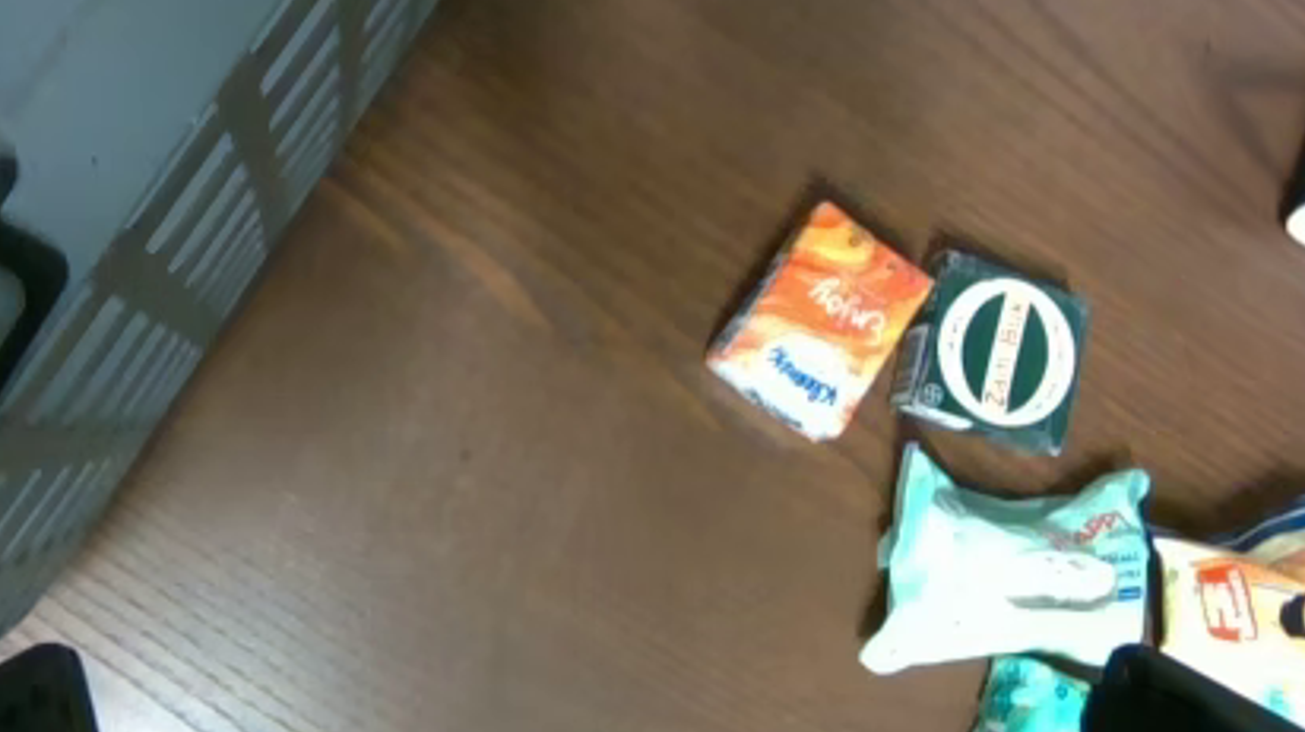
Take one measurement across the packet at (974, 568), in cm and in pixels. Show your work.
True size ≈ 9.9 cm
Endpoints: (881, 559), (1146, 585)
Size in the image = √((1146 − 881)² + (585 − 559)²) = 266 px
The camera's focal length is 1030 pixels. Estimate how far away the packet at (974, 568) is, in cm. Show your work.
Depth = focal length × true size / size in the image = 1030 × 9.9 / 266 = 38.3 cm
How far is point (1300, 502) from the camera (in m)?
0.41
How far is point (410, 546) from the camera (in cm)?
36.6
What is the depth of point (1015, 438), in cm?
38.4
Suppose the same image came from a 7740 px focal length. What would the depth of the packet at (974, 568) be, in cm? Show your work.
Depth = focal length × true size / size in the image = 7740 × 9.9 / 266 = 288.1 cm
